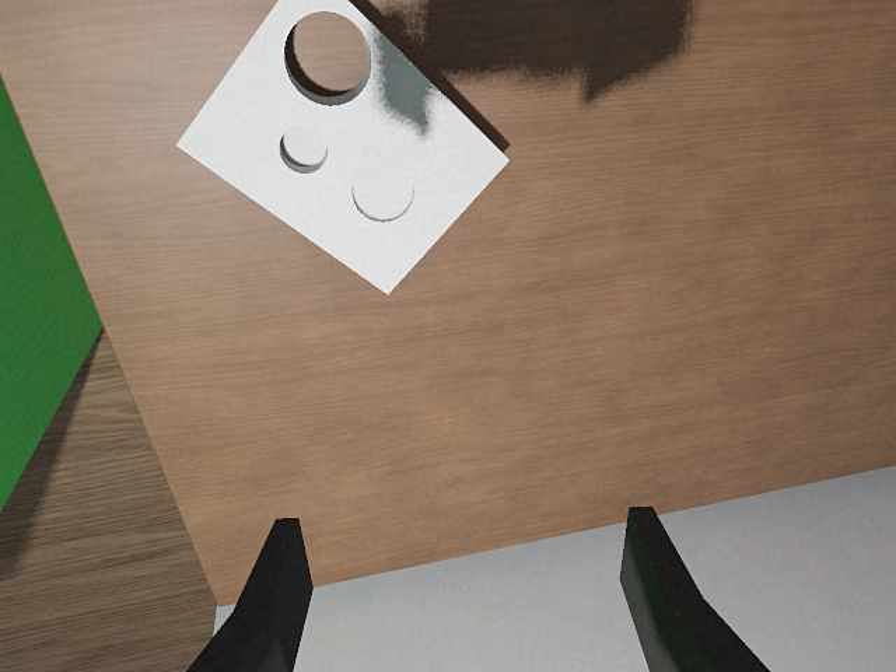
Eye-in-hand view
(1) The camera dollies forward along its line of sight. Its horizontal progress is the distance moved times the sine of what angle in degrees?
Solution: 34 degrees
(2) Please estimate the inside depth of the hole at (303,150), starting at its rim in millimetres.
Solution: 16 millimeters
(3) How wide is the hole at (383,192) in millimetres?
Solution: 43 millimeters
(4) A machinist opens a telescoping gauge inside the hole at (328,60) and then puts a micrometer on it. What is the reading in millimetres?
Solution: 53 millimeters
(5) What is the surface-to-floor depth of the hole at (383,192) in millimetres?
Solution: 6 millimeters
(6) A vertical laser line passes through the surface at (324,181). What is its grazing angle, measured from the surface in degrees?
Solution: 90 degrees
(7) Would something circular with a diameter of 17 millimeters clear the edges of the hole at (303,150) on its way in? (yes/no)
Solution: yes
